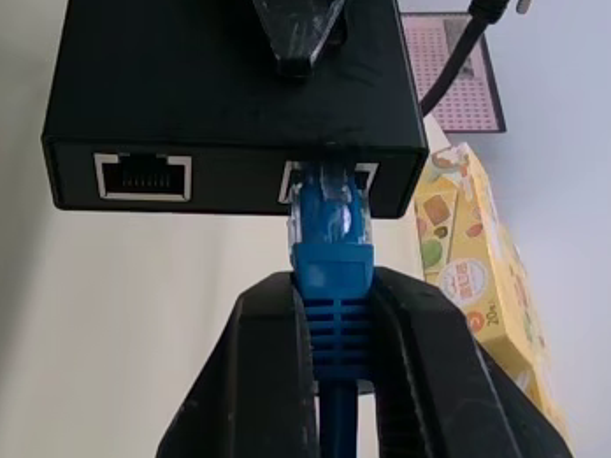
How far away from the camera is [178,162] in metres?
0.102

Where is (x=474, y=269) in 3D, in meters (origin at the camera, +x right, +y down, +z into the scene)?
(0.152, 0.037, 0.637)

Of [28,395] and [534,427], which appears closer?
[534,427]

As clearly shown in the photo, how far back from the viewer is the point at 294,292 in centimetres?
8.9

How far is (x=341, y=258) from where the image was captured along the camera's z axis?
0.093 metres

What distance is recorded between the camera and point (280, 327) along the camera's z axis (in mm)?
79

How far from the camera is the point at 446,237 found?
0.670 m

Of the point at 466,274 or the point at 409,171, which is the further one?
the point at 466,274

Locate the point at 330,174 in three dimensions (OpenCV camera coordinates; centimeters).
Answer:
(0.4, -0.8, 10.1)

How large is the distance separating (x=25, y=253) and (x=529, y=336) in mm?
568

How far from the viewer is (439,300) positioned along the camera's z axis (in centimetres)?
8.7

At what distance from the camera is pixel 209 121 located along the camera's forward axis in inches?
3.97

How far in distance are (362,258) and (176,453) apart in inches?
1.46

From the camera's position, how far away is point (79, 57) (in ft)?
0.342

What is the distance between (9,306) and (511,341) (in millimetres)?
493

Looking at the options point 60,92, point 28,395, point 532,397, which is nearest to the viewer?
point 60,92

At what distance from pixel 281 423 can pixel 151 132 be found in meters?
0.051

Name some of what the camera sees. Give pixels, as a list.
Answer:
- blue Ethernet cable (327, 318)
